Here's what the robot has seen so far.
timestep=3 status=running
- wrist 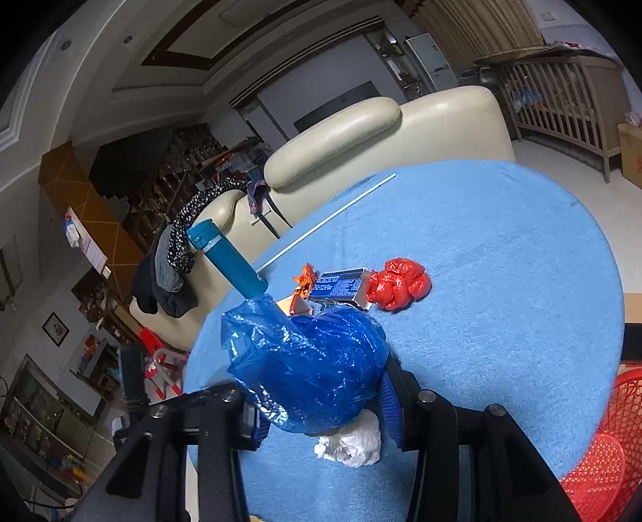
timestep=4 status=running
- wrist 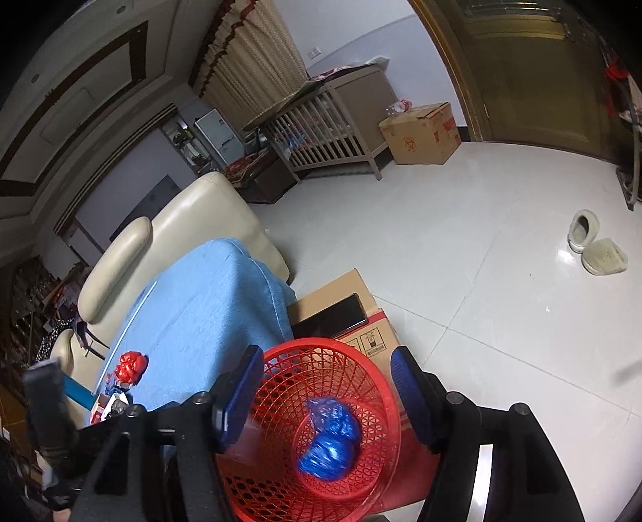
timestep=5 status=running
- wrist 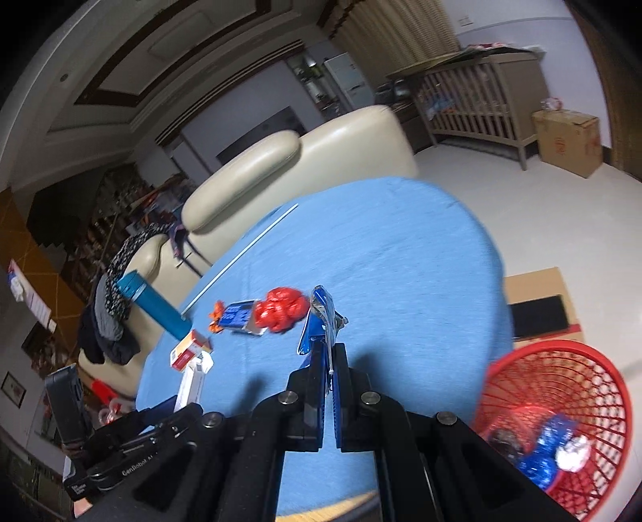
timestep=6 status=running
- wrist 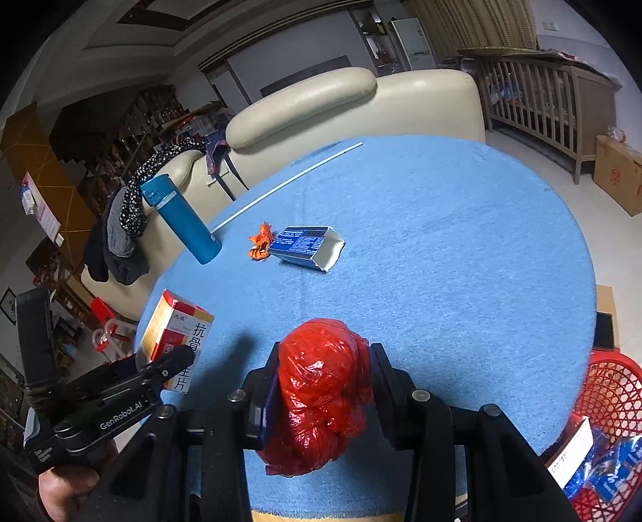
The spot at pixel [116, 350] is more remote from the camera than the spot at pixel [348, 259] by 106cm.
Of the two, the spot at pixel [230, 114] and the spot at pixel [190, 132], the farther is the spot at pixel [230, 114].
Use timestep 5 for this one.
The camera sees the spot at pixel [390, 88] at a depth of 264cm.
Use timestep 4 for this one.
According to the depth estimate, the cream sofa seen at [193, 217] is 84cm from the camera.
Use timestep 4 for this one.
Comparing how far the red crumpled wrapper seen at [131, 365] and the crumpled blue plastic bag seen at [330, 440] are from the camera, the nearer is the crumpled blue plastic bag.
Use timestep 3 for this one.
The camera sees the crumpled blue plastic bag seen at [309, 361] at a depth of 8cm.
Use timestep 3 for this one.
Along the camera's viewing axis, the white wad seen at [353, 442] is 11cm out.
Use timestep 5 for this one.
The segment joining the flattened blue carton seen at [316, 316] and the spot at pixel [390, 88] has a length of 388cm.
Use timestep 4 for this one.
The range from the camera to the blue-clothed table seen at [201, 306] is 40cm.
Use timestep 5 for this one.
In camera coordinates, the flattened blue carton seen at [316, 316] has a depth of 13cm.
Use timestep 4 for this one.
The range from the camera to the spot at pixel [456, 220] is 106cm.
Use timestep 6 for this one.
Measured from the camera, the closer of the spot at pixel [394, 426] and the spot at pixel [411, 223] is the spot at pixel [394, 426].
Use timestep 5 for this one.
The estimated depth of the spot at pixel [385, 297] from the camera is 30cm.
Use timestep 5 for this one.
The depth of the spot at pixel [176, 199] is 312cm.
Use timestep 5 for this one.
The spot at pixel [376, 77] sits 286cm from the camera.
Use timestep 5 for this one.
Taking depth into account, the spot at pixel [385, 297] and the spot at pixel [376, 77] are 423cm apart.
